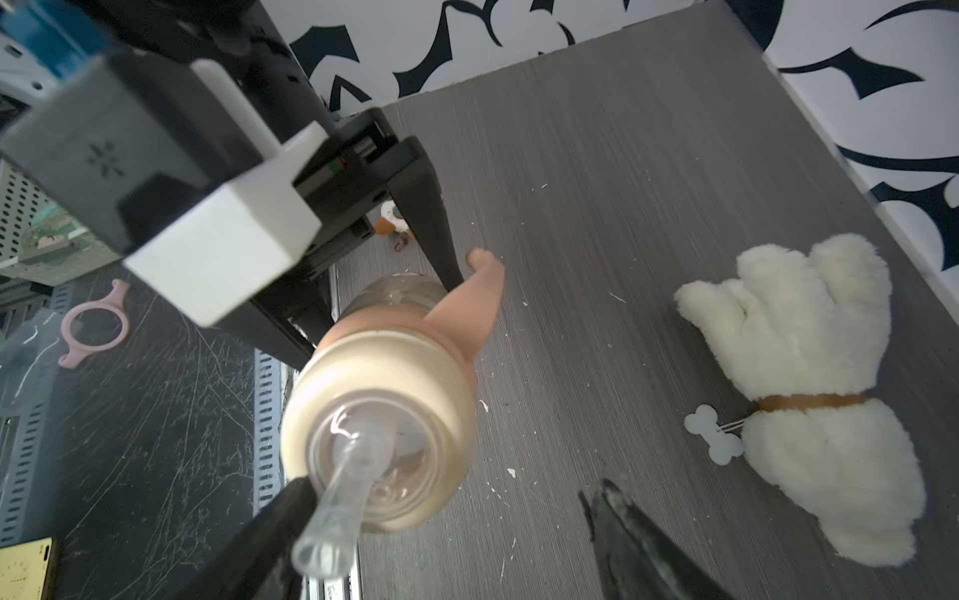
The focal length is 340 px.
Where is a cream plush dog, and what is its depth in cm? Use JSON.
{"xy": [794, 323], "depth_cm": 29.3}
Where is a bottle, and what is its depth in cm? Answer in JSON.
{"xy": [377, 432], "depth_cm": 9.0}
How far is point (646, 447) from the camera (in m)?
0.37
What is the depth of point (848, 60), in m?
0.44
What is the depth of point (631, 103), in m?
0.52
